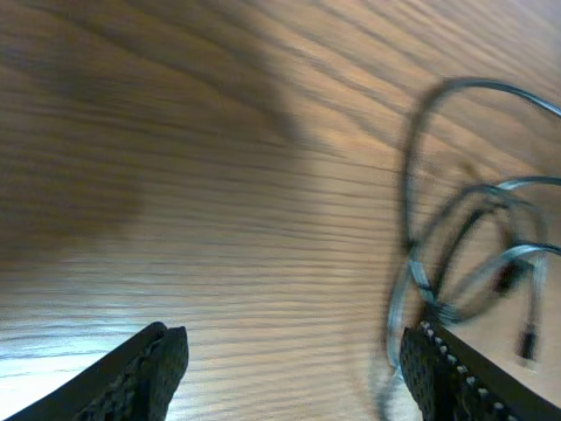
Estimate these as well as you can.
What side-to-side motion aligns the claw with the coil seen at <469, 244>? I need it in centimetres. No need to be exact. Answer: 11 centimeters to the right
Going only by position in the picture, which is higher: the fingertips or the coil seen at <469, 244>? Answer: the coil seen at <469, 244>
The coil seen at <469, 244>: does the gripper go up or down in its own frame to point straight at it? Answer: down
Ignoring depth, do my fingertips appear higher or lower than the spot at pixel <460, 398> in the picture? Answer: higher
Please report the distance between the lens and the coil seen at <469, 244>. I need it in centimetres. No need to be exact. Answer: 24 centimeters
